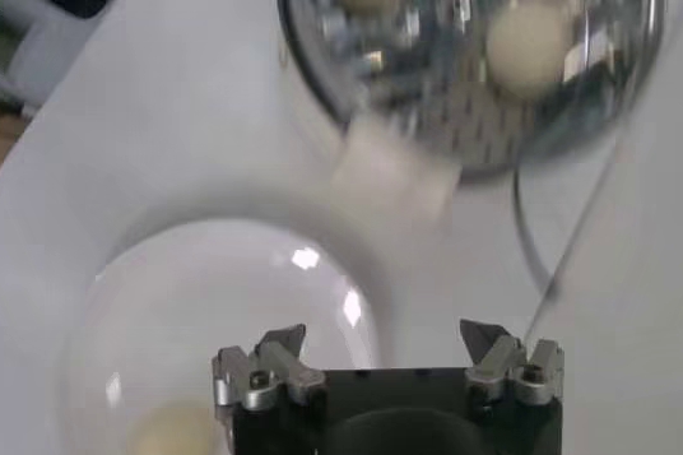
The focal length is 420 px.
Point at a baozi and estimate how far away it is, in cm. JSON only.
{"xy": [168, 436], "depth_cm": 42.2}
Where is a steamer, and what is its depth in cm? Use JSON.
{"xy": [384, 78], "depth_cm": 34.0}
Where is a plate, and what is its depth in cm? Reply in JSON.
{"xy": [219, 293], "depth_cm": 43.8}
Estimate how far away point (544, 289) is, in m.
0.553
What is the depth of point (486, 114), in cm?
35.8
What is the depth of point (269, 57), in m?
0.457
